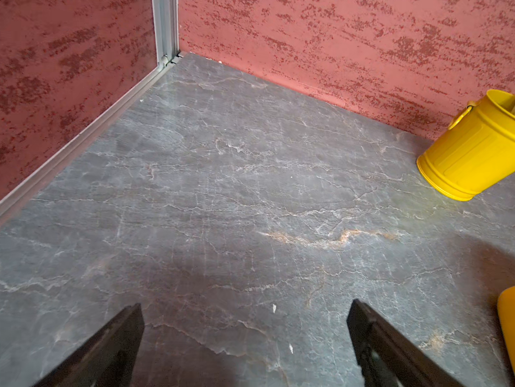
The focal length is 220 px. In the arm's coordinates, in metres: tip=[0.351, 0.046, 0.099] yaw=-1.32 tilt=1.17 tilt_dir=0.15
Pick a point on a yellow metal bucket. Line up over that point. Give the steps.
Yellow metal bucket: pixel (480, 151)
Spot straight below the gripper: (220, 343)
Gap right in the image ≈ 0.316 m
Gap up in the image ≈ 0.194 m
Image right, in the arm's axes = (cos(yaw), sin(yaw)) = (cos(-1.32), sin(-1.32)) = (0.248, -0.969)
Image up, in the arm's axes = (-sin(yaw), cos(yaw)) = (0.969, 0.248)
Move = gap right × image right + gap up × image up = 0.316 × (0.248, -0.969) + 0.194 × (0.969, 0.248) = (0.266, -0.258) m
Target = tip + move = (0.351, 0.046) + (0.266, -0.258) = (0.617, -0.212) m
Distance to move = √(0.266² + (-0.258)²) = 0.371 m
Lined up to begin with (within 0.02 m)? 0.371 ≥ 0.02, so no
